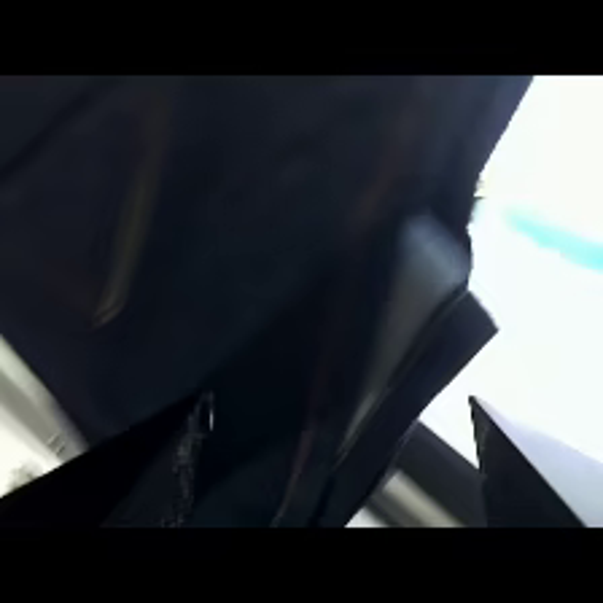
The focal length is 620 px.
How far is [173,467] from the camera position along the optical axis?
0.456 feet

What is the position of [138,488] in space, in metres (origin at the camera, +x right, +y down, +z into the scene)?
(-0.024, 0.030, 0.119)

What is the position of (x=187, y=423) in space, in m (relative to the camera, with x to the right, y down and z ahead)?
(-0.018, 0.021, 0.146)

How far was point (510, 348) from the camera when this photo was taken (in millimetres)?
222

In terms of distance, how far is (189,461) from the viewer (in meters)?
0.153

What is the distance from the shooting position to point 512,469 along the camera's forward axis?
0.439ft

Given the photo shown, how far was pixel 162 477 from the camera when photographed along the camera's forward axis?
133mm

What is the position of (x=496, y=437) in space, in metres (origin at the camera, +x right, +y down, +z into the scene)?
(0.054, 0.023, 0.142)

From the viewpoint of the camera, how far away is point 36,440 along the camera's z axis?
0.358 meters

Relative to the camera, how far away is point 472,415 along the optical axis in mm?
164

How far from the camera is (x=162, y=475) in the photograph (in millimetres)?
133

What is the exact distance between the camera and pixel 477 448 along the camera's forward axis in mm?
155
